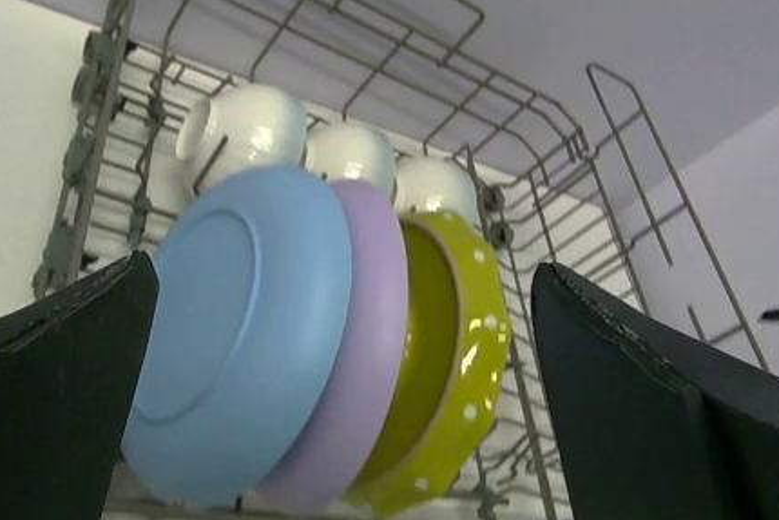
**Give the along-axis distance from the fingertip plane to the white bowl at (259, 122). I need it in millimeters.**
around 283 mm

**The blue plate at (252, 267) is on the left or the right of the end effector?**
left

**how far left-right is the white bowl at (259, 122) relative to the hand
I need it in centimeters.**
left by 7.6 cm

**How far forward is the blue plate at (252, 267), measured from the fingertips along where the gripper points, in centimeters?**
around 11.5 cm

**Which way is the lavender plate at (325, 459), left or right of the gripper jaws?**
left

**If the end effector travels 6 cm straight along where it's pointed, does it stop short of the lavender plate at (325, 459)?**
nope

